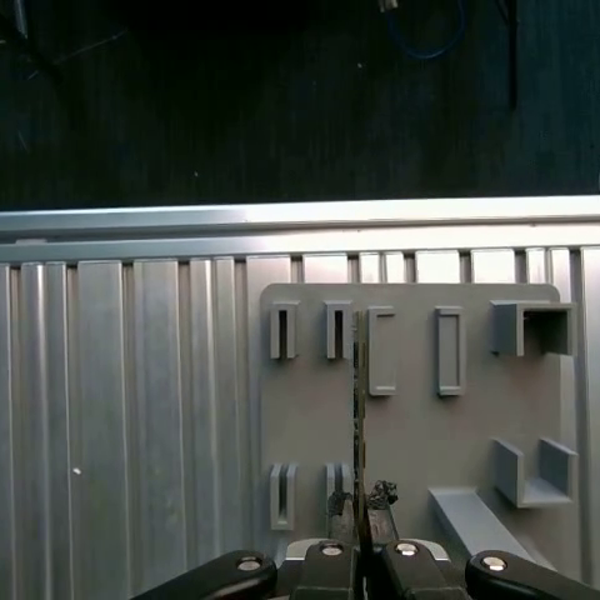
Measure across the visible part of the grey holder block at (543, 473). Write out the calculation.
Real size ≈ 4.8 cm
Opposite edges: (495, 473), (575, 473)
Size in the image = 575 - 495 = 80 px
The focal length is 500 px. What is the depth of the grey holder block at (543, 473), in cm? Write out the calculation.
Distance = focal length × real size / size in the image = 500 × 4.8 / 80 = 30.0 cm
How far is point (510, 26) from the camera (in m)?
1.10
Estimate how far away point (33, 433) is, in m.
0.34
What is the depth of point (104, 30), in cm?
117.9
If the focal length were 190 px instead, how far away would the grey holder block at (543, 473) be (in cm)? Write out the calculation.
Distance = focal length × real size / size in the image = 190 × 4.8 / 80 = 11.4 cm
